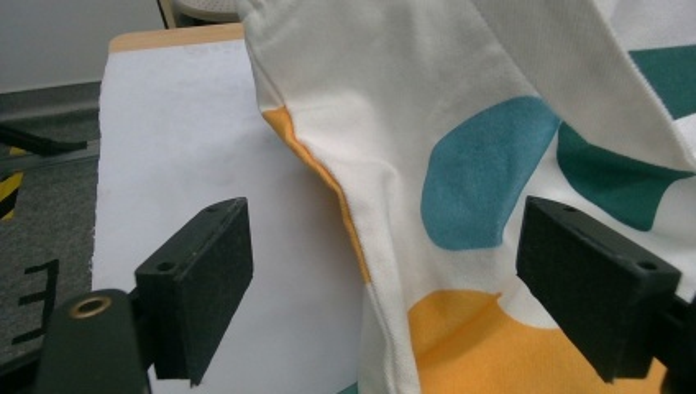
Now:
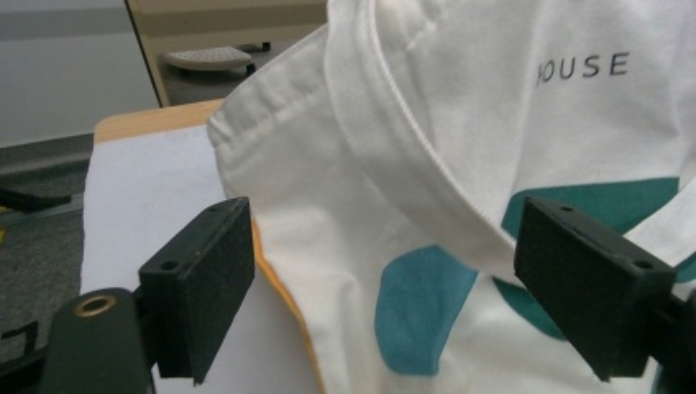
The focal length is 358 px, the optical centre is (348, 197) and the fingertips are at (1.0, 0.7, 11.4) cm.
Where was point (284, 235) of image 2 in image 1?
[320, 120]
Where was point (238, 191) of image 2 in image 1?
[269, 70]
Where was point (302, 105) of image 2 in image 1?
out of view
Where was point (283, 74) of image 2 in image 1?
out of view
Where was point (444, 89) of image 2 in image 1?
out of view
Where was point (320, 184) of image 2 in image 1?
[361, 63]
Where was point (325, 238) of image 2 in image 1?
[363, 126]
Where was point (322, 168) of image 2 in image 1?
[364, 42]
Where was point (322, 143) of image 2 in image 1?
[366, 10]
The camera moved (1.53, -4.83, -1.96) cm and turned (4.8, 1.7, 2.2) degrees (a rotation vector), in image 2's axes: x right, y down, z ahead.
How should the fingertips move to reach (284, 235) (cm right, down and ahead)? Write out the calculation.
In image 1: (320, 120)
Lens distortion: small
Without the rotation = (320, 120) rotated by (-4.8, -1.7, -2.2) degrees = (307, 152)
Shift in y = 152 - 235 = -83 px
Pixels from centre = 152 - 197 = -45 px
Depth = (focal length × move down - pixels from centre × move ahead) / shift = (358 × (-4.83) - (-45) × (-1.96)) / (-83) = (-1729.14 - 88.2) / (-83) = -1817.34 / (-83) = 21.9 cm
Right of the camera = (x - centre x) × depth / focal length = (284 - 348) × 21.9 / 358 = -3.9 cm
Down from the camera = (y - centre y) × depth / focal length = (235 - 197) × 21.9 / 358 = 2.3 cm
Offset = (right, down, depth) - fingertips = (-3.9, 2.3, 21.9) - (1.0, 0.7, 11.4) = (-4.9, 1.6, 10.5) cm
Would closing now pinch that exact spot? no
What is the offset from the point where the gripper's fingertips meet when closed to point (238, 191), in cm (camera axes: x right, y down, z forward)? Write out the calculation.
In image 1: (269, 70)
Lens distortion: small
Without the rotation = (269, 70) rotated by (-4.8, -1.7, -2.2) degrees = (256, 105)
Shift in y = 105 - 191 = -86 px
Pixels from centre = 105 - 197 = -92 px
Depth = (focal length × move down - pixels from centre × move ahead) / shift = (358 × (-4.83) - (-92) × (-1.96)) / (-86) = (-1729.14 - 180.32) / (-86) = -1909.46 / (-86) = 22.2 cm
Right of the camera = (x - centre x) × depth / focal length = (238 - 348) × 22.2 / 358 = -6.8 cm
Down from the camera = (y - centre y) × depth / focal length = (191 - 197) × 22.2 / 358 = -0.4 cm
Offset = (right, down, depth) - fingertips = (-6.8, -0.4, 22.2) - (1.0, 0.7, 11.4) = (-7.8, -1.1, 10.8) cm
Would closing now pinch that exact spot? no
